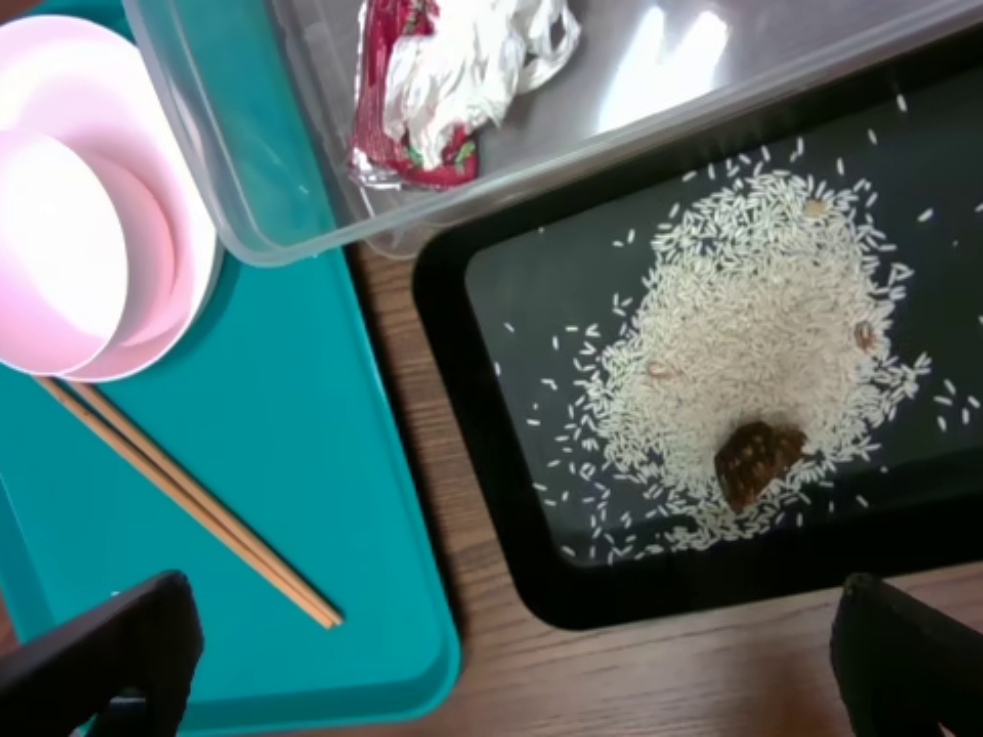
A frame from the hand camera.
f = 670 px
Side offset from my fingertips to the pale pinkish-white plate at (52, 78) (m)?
0.25 m to the left, approximately.
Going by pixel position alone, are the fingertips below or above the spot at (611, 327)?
The fingertips appear below the spot at (611, 327) in the photo.
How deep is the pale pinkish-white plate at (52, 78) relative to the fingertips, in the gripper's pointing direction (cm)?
31 cm in the pointing direction.
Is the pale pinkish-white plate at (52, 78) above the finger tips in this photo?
Yes.
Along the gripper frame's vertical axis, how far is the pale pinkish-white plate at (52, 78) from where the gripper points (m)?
Move the gripper 0.06 m up.
